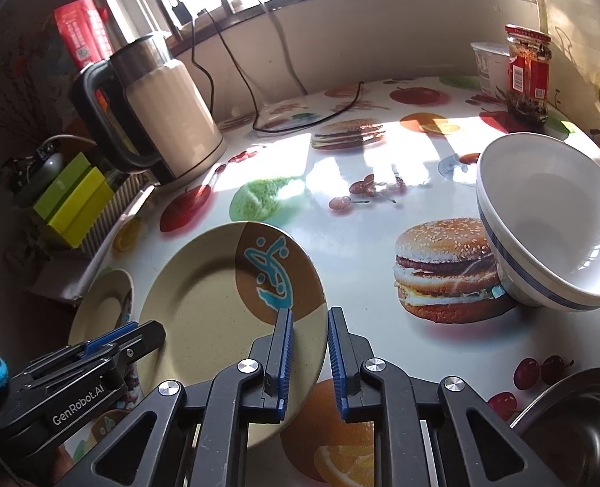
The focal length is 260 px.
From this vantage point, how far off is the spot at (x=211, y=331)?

14.4 cm

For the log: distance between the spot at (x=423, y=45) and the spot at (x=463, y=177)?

37.8 cm

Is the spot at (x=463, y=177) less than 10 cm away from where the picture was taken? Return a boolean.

false

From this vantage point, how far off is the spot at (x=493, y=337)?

11.0 cm

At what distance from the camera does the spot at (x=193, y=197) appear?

31.3 cm

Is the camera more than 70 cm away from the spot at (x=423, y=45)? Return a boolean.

false

